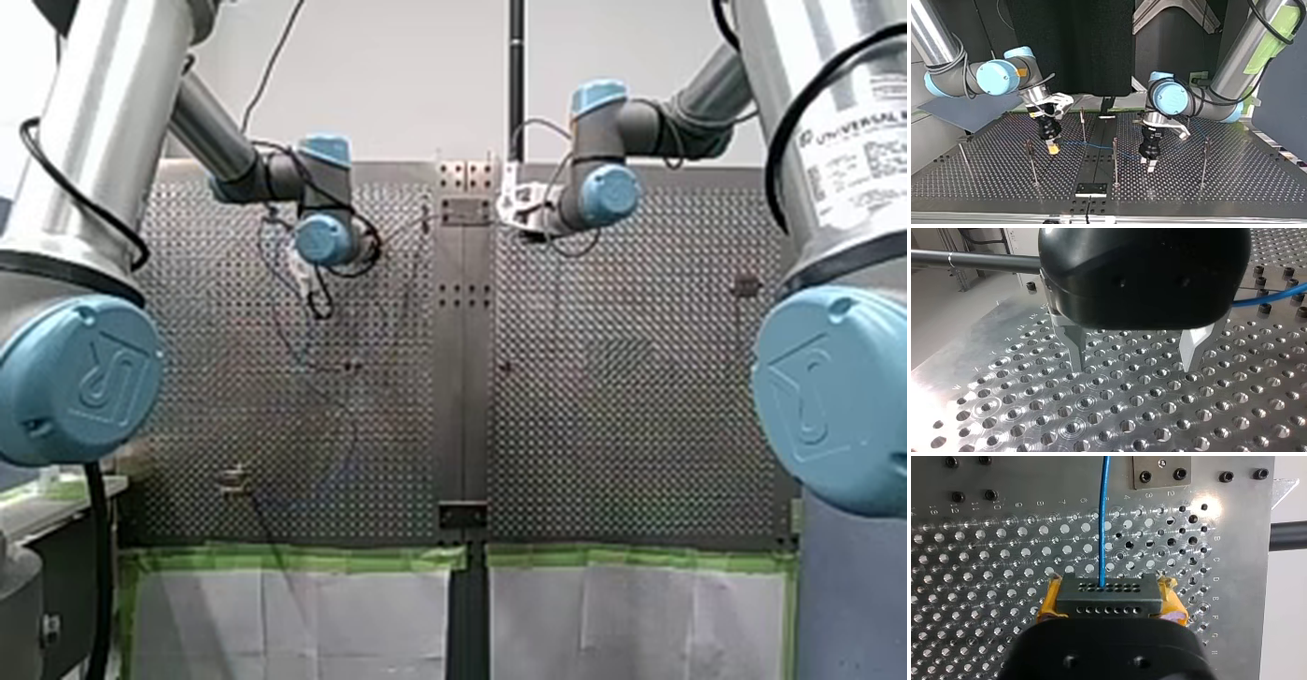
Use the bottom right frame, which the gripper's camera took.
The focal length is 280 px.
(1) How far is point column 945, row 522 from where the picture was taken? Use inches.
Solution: 10.5 inches
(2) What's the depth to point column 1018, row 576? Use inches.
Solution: 11.0 inches
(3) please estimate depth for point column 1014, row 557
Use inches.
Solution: 10.8 inches
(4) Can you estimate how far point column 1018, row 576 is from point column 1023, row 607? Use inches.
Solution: 1.3 inches
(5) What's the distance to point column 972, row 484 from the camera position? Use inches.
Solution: 10.1 inches
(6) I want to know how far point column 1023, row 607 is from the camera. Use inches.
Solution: 11.4 inches
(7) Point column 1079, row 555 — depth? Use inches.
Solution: 10.8 inches
